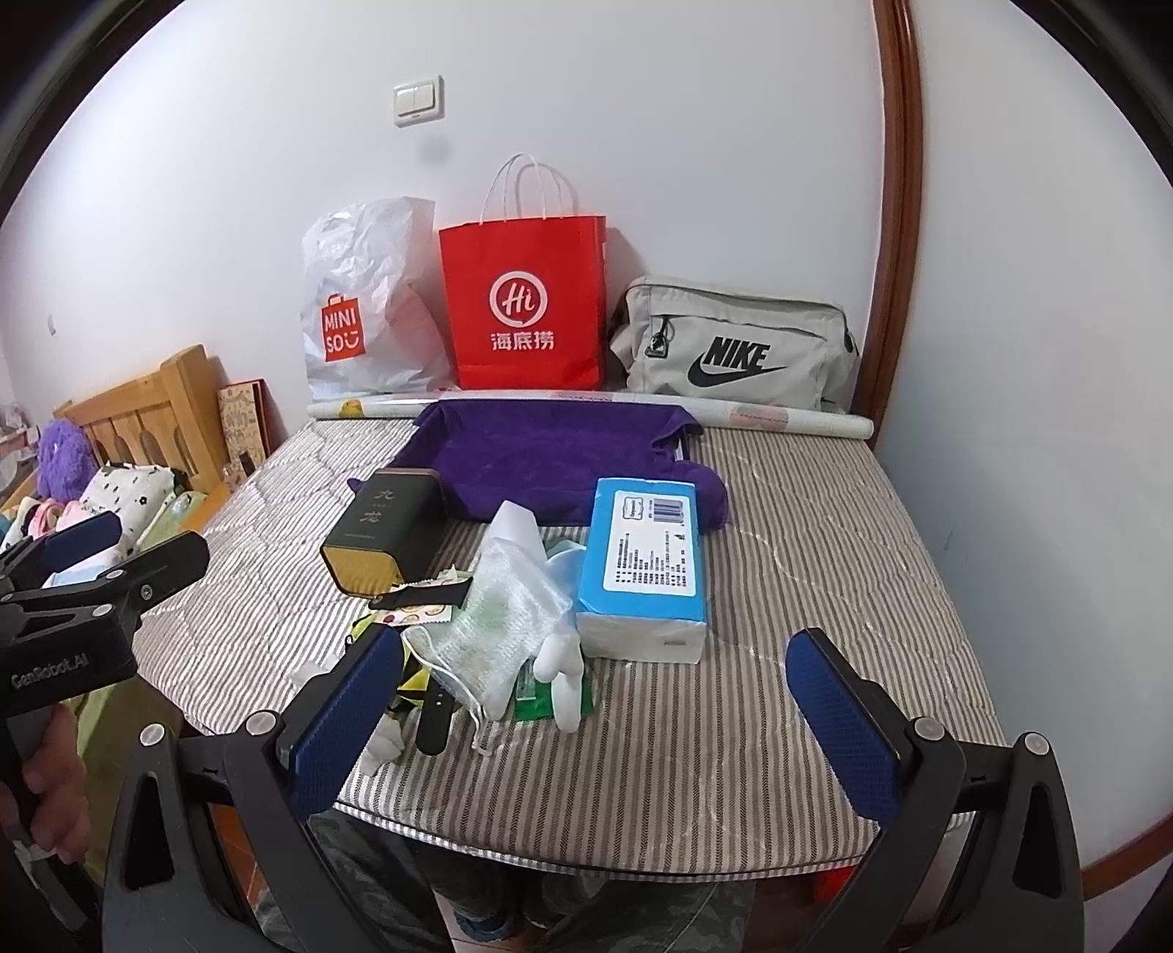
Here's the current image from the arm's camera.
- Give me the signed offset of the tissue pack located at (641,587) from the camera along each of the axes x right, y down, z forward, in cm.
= (3.2, 6.1, 30.7)
